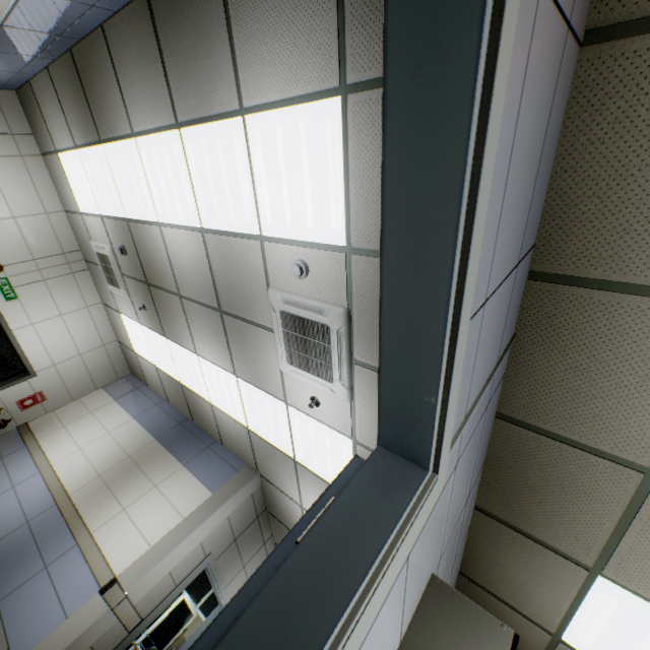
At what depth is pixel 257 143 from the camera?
8.64 feet

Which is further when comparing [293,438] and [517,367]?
[293,438]

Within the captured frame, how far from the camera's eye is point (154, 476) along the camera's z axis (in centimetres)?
553

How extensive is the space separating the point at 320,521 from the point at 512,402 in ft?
5.54

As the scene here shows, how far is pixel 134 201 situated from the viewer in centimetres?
442

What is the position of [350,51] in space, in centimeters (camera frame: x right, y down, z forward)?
(15, -160, 190)

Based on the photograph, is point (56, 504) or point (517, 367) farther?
point (56, 504)

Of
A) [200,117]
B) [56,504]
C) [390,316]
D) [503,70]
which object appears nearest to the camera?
[503,70]

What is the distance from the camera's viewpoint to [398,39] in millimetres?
669

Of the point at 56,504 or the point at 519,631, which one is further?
the point at 56,504

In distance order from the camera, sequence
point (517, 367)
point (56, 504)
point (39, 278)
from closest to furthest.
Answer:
point (517, 367) < point (56, 504) < point (39, 278)

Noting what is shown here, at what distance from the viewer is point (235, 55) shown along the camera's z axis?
96.3 inches

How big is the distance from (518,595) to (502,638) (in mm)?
1761

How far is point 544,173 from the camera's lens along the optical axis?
1416 mm

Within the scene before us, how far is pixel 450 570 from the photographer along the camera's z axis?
8.20 feet

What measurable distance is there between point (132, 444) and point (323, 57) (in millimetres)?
6838

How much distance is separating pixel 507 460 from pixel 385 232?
2.22m

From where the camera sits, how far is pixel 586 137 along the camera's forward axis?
1426 millimetres

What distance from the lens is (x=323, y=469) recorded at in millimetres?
4043

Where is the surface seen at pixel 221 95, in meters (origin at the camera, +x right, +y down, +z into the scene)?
(-0.85, -1.88, 2.67)

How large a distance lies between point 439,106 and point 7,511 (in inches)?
302

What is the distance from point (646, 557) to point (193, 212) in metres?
4.63

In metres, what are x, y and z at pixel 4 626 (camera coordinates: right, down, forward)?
(-3.76, 3.54, 3.82)
